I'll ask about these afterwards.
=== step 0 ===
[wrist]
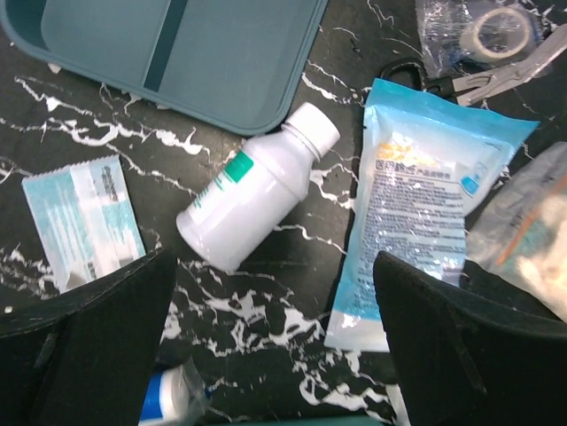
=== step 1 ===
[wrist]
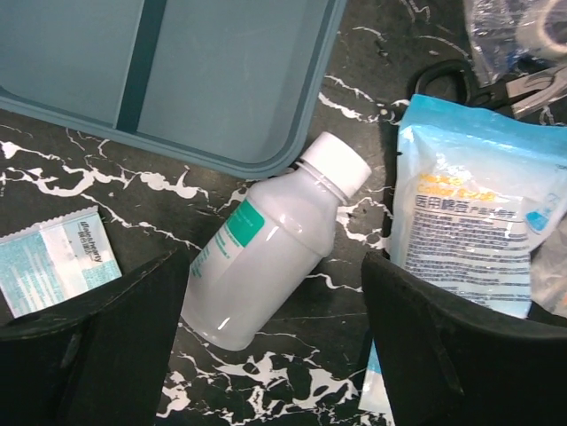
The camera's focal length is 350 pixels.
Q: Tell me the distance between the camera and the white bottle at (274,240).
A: 13.8 cm
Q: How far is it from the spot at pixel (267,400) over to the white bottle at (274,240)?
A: 11.4 cm
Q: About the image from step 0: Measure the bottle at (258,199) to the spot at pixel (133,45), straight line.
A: 12.1 cm
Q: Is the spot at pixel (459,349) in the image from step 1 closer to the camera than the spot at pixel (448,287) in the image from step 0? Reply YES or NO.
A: YES
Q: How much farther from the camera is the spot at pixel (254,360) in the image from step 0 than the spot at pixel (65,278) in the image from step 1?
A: 6.2 cm
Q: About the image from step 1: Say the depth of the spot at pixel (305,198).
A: 14.1 cm
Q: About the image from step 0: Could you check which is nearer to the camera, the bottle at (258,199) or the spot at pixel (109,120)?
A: The bottle at (258,199)
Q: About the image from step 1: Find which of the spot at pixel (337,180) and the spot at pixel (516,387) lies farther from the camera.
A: The spot at pixel (337,180)
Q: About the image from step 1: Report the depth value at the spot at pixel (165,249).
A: 18.0 cm
